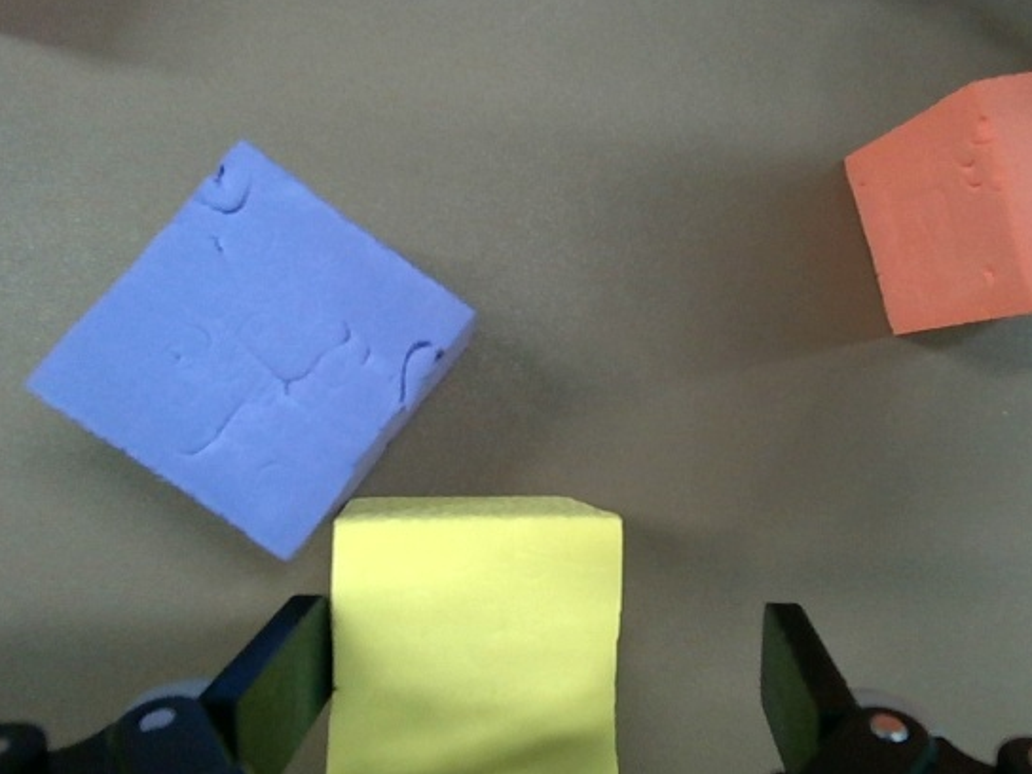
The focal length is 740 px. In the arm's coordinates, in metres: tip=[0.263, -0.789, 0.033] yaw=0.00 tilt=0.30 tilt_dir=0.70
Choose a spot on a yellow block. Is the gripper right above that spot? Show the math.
Yellow block: pixel (477, 608)
Spot straight below the gripper: (547, 639)
Gap right in the image ≈ -0.017 m
Gap up in the image ≈ 0.011 m
Image right, in the arm's axes = (cos(yaw), sin(yaw)) = (cos(0.00), sin(0.00)) = (1.000, 0.000)
Image up, in the arm's axes = (-sin(yaw), cos(yaw)) = (0.000, 1.000)
Move = gap right · image right + gap up · image up = -0.017 · (1.000, 0.000) + 0.011 · (0.000, 1.000) = (-0.017, 0.011) m
Goal = tip + move = (0.263, -0.789) + (-0.017, 0.011) = (0.246, -0.778) m
Distance to move = √((-0.017)² + 0.011²) = 0.02025 m
Lined up (within 0.02 m)? 0.02025 ≥ 0.02, so no
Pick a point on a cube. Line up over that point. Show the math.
Cube: pixel (1029, 196)
Spot straight below the gripper: (547, 639)
Gap right in the image ≈ 0.123 m
Gap up in the image ≈ 0.105 m
Image right, in the arm's axes = (cos(yaw), sin(yaw)) = (cos(0.00), sin(0.00)) = (1.000, 0.000)
Image up, in the arm's axes = (-sin(yaw), cos(yaw)) = (0.000, 1.000)
Move = gap right · image right + gap up · image up = 0.123 · (1.000, 0.000) + 0.105 · (0.000, 1.000) = (0.123, 0.105) m
Goal = tip + move = (0.263, -0.789) + (0.123, 0.105) = (0.386, -0.684) m
Distance to move = √(0.123² + 0.105²) = 0.162 m
Lined up before moving (within 0.02 m)? 0.162 ≥ 0.02, so no
